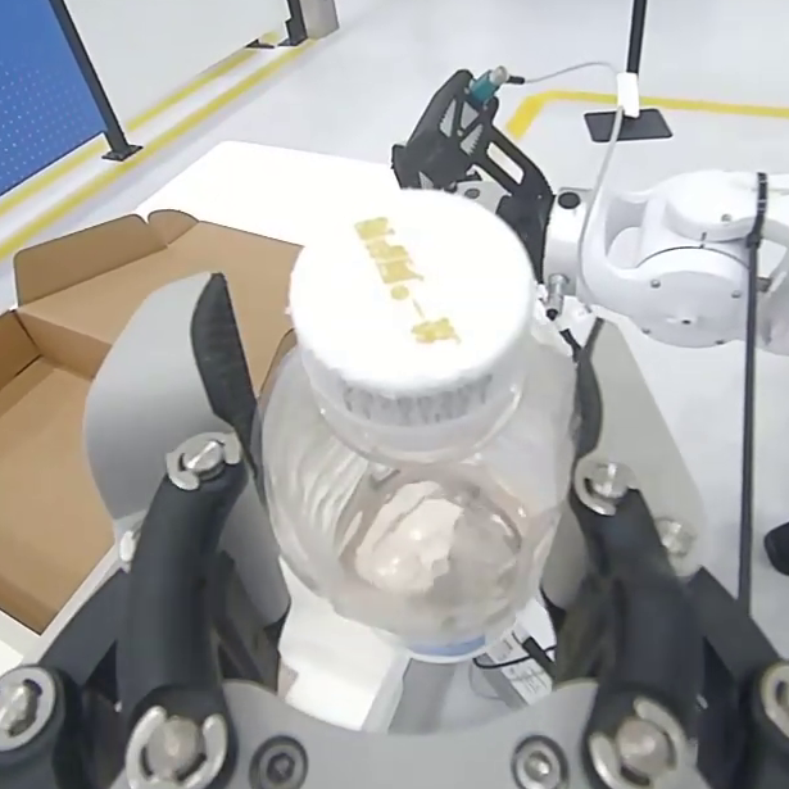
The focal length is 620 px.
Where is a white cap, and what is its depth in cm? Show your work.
Position in the image: (415, 303)
Opposite edges: (293, 321), (529, 321)
Size in pixels = 529 - 293 = 236 px
Real size ~ 3.3 cm
Depth = focal length * real size / size in pixels = 620 * 3.3 / 236 = 8.7 cm
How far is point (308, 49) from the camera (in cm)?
365.0
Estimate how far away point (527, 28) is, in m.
3.578
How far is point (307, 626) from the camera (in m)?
0.434
